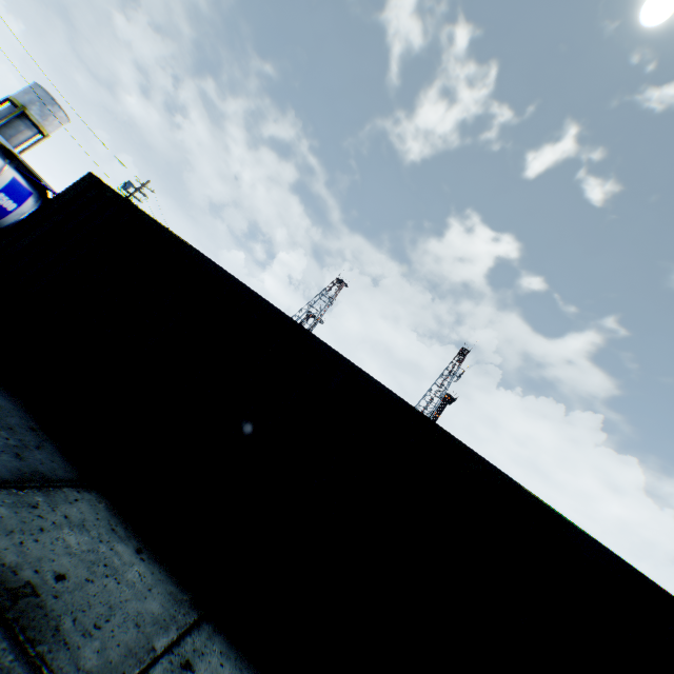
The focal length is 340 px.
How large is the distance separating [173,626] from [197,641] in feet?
0.86

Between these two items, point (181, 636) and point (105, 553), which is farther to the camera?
point (105, 553)

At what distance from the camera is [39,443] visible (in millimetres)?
3773

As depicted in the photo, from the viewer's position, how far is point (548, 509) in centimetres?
372

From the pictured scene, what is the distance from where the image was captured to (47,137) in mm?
38531

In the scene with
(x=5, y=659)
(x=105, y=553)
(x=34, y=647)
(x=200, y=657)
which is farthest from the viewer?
(x=105, y=553)

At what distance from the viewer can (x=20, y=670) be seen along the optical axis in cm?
181

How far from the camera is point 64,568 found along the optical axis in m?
2.59

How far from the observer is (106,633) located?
2371 mm

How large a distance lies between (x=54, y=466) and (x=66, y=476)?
18 centimetres

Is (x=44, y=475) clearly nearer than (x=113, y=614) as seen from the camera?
No

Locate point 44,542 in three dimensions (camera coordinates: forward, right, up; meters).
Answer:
(2.65, -2.30, -1.62)

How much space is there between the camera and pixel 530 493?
3785mm

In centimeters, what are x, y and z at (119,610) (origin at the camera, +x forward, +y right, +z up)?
(262, -169, -212)

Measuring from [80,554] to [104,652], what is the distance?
2.88 ft

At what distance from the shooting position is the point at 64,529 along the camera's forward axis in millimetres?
2936

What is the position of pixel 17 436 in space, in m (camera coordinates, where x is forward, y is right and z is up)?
(3.59, -3.41, -1.06)

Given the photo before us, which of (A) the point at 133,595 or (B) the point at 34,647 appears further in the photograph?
(A) the point at 133,595

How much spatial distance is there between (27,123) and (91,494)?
2026 inches

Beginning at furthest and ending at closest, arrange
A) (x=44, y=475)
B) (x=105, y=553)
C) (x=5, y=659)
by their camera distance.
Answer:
1. (x=44, y=475)
2. (x=105, y=553)
3. (x=5, y=659)

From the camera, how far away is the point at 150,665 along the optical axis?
2404 millimetres

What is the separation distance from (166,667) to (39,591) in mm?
1064

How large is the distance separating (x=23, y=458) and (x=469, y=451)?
472 cm
